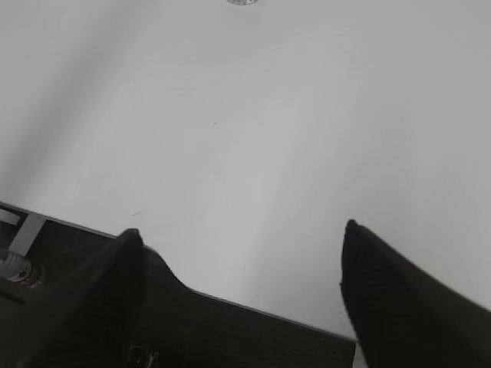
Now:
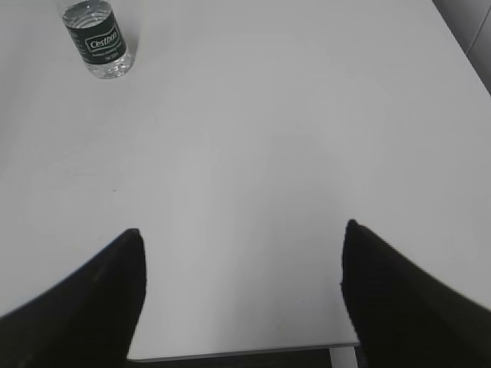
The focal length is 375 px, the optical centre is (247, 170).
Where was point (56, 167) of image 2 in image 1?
[168, 85]
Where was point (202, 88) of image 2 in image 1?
[330, 41]
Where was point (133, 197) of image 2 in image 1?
[231, 137]
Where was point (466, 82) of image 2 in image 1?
out of view
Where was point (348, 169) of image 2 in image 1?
[470, 178]
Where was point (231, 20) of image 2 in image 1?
out of view
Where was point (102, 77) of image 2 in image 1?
[231, 1]
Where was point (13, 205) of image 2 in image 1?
[123, 110]
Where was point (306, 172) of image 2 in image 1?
[419, 166]
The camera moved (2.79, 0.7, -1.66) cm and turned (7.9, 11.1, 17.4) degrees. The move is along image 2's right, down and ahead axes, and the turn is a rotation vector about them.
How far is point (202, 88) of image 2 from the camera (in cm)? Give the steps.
Match in image 1: (330, 41)
Lens distortion: small
With the camera's turn undone = (330, 41) rotated by (-7.9, -11.1, -17.4) degrees = (223, 90)
Parallax in x = 223 − 202 = 21 px
Pixels from centre = 223 − 247 = -24 px
Depth = (focal length × move right − pixels from centre × move ahead) / parallax = (375 × 2.79 − (-24) × (-1.66)) / 21 = (1046.25 − 39.84) / 21 = 1006.41 / 21 = 47.9 cm
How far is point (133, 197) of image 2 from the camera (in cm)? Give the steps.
Match in image 1: (231, 137)
Lens distortion: small
With the camera's turn undone = (231, 137) rotated by (-7.9, -11.1, -17.4) degrees = (156, 206)
Parallax in x = 156 − 133 = 23 px
Pixels from centre = 156 − 247 = -91 px
Depth = (focal length × move right − pixels from centre × move ahead) / parallax = (375 × 2.79 − (-91) × (-1.66)) / 23 = (1046.25 − 151.06) / 23 = 895.19 / 23 = 38.9 cm
